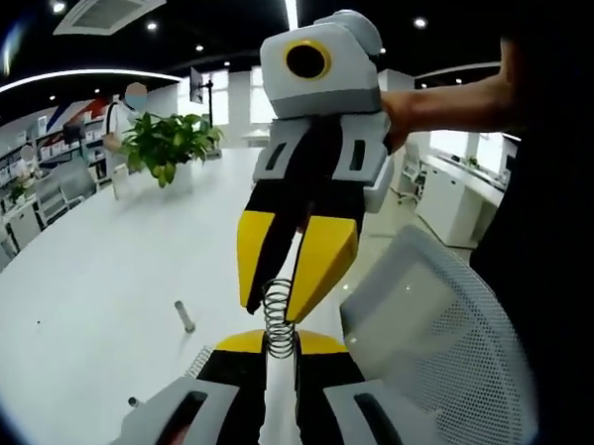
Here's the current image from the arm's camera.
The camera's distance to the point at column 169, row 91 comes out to 14.0 feet.
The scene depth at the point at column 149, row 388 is 0.5 feet.
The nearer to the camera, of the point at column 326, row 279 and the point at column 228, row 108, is the point at column 326, row 279.
